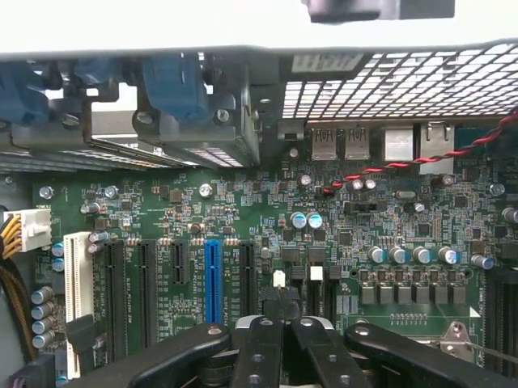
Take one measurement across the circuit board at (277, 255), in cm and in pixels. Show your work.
Actual size ≈ 24.3 cm
Edge pixels: (94, 264), (492, 245)
Size in pixels = √((492 - 94)² + (264 - 245)²) = 398 px
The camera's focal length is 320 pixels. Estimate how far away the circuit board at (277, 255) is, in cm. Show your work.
Distance = focal length · actual size / size in pixels = 320 · 24.3 / 398 = 19.5 cm
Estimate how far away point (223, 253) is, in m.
0.196
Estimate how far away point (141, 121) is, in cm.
8.4
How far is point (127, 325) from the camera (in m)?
0.200
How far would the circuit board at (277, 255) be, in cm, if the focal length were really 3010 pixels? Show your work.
Distance = focal length · actual size / size in pixels = 3010 · 24.3 / 398 = 183.8 cm
